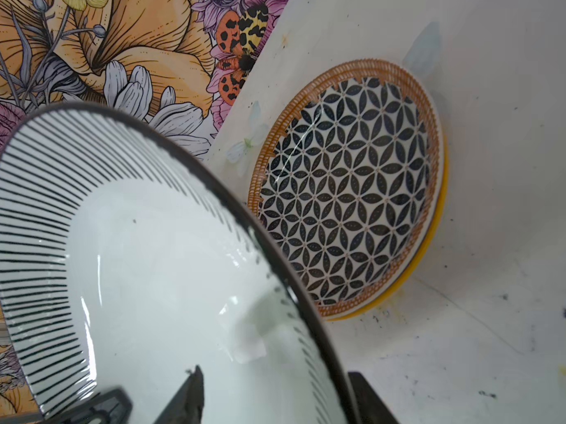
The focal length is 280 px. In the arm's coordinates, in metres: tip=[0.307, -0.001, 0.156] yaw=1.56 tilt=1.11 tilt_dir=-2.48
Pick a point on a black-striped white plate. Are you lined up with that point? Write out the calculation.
Black-striped white plate: at (145, 281)
Going straight down, the gripper lands at: (445, 356)
Offset right in the image ≈ -0.059 m
Offset up in the image ≈ 0.038 m
Image right, in the arm's axes = (cos(yaw), sin(yaw)) = (cos(1.56), sin(1.56)) = (0.011, 1.000)
Image up, in the arm's axes = (-sin(yaw), cos(yaw)) = (-1.000, 0.011)
Move = offset right * image right + offset up * image up = -0.059 * (0.011, 1.000) + 0.038 * (-1.000, 0.011) = (-0.039, -0.059) m
Target = tip + move = (0.307, -0.001) + (-0.039, -0.059) = (0.268, -0.060) m
Length of the move = sqrt((-0.039)^2 + (-0.059)^2) = 0.071 m
Lined up (within 0.02 m)? 0.071 >= 0.02, so no
